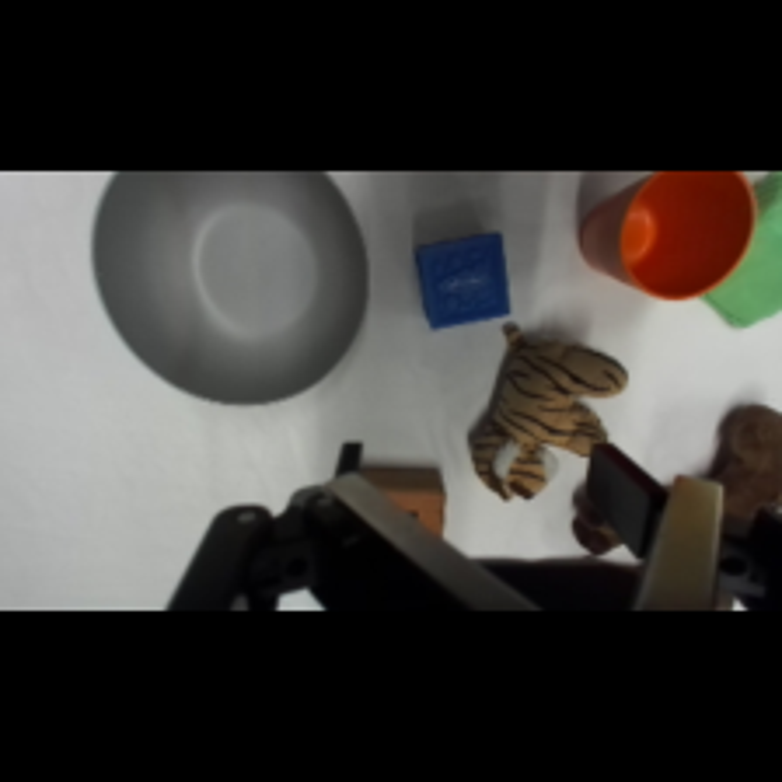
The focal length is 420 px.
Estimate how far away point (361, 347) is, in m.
0.354
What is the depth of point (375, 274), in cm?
33.6
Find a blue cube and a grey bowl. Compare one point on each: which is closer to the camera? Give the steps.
Blue cube: at (466, 281), depth ≈ 28.9 cm
Grey bowl: at (232, 288), depth ≈ 33.5 cm
Comparison: 28.9 < 33.5
Closer to the camera: blue cube
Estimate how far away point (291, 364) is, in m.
0.328
